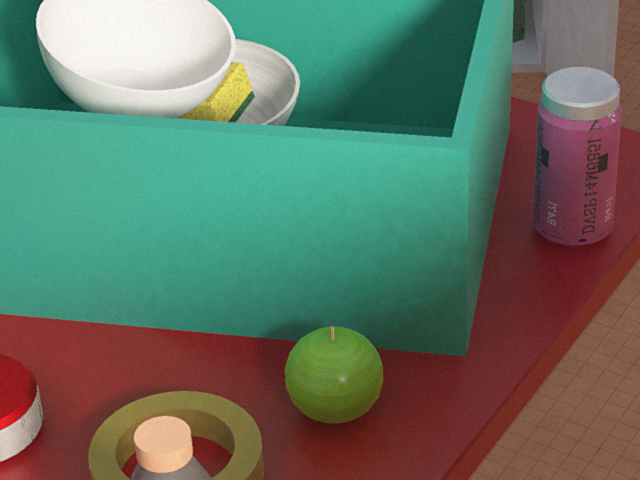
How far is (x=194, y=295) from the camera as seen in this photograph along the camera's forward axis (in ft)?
3.95

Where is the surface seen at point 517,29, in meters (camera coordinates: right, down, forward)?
(0.326, -0.347, 2.833)

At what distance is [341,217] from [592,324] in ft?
3.87

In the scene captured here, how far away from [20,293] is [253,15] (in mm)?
318

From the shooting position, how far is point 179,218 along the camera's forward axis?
116.6cm

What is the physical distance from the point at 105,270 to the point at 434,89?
346 mm

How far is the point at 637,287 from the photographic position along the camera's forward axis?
7.617 ft

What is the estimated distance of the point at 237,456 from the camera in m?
1.08

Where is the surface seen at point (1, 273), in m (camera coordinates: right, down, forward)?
(-0.227, 0.024, 1.226)

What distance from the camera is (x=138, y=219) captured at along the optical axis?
1.17 m

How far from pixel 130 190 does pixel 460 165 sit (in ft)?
0.74

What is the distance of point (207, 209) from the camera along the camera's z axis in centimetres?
115.7

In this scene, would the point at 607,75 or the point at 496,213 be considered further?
the point at 496,213

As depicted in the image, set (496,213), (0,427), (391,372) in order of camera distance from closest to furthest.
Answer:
1. (0,427)
2. (391,372)
3. (496,213)

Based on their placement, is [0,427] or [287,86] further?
[287,86]

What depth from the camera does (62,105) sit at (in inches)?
58.21

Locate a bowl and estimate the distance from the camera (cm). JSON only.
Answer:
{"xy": [135, 53], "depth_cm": 130.5}

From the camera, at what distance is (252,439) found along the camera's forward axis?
3.586 feet
